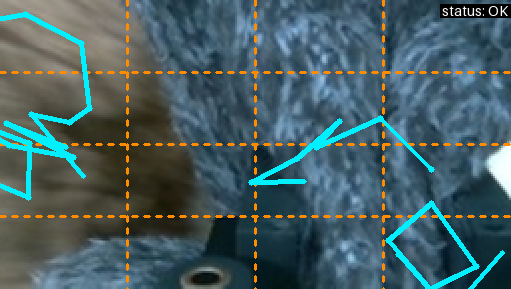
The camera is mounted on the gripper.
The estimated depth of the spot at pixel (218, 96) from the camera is 10 centimeters.
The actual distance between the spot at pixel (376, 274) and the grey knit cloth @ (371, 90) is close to 3 centimeters.
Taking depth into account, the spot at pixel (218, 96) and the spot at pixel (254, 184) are 2 centimeters apart.
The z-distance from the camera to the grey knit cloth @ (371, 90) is 9 centimeters.
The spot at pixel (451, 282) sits 8 centimeters from the camera.
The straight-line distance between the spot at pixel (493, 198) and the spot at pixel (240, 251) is 4 centimeters.
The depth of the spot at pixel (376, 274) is 8 centimeters.
